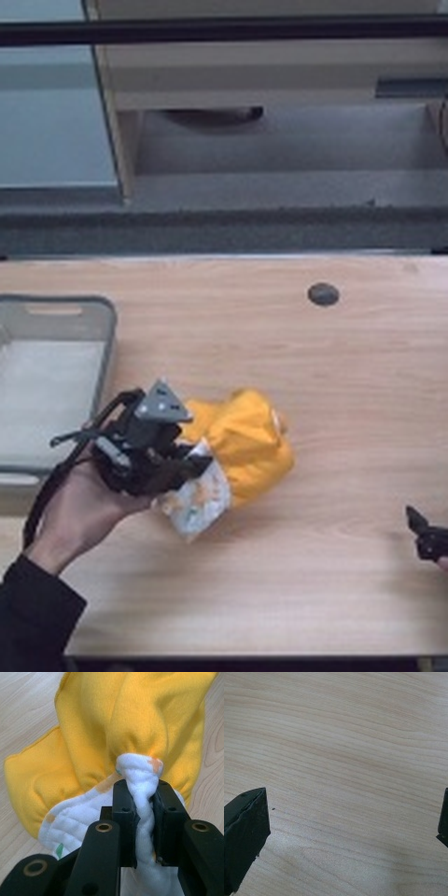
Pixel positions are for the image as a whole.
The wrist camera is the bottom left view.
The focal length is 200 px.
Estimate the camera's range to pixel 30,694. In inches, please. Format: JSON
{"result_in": 11.0}
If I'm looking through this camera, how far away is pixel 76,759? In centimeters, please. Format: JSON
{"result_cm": 12.3}
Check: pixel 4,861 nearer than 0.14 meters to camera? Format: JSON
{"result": false}
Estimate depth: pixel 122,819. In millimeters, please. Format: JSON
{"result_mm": 75}
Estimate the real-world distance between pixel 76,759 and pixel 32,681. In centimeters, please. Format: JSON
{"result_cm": 23.1}
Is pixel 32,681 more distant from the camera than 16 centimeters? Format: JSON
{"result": true}
